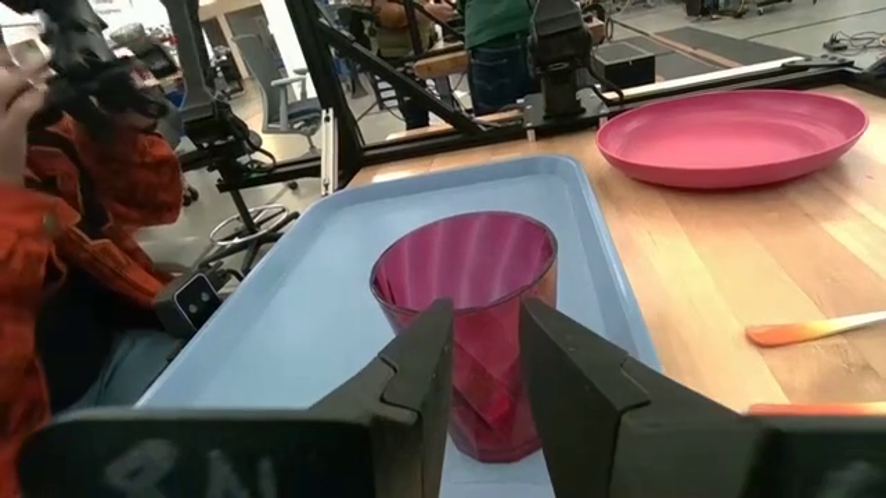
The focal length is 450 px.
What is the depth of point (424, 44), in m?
2.198
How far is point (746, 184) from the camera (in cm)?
41.8
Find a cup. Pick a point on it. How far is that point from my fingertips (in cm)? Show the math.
Where the fingertips would meet: pixel (488, 324), depth ≈ 10.9 cm
Cup: pixel (478, 257), depth ≈ 24.6 cm
Ahead = object depth − fingertip depth = 24.6 − 10.9 = 13.7 cm
Right of the fingertips ≈ 0.8 cm
Down from the fingertips ≈ -1.3 cm
Straight-line distance = √(ahead² + right² + down²) = √(13.7² + 0.8² + (-1.3)²) = 13.8 cm
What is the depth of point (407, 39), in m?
2.142
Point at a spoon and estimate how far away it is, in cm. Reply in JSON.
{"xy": [770, 336], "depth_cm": 27.5}
